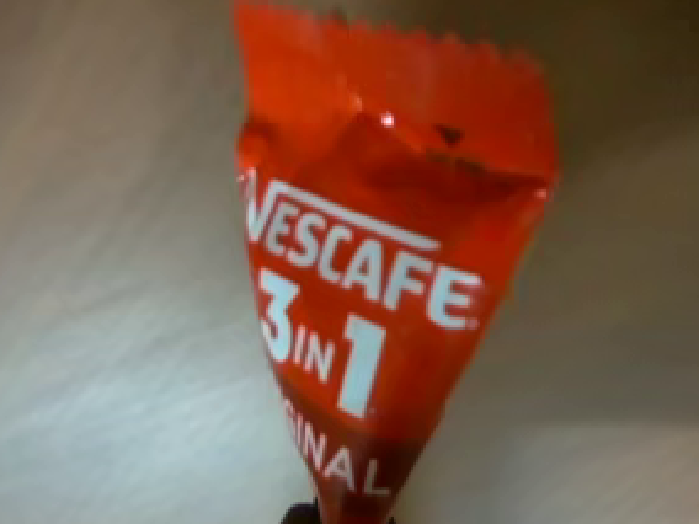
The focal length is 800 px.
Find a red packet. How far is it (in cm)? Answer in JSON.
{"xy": [399, 166], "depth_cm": 7.1}
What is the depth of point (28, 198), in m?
0.120
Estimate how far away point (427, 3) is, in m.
0.094
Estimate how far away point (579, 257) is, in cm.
9.9
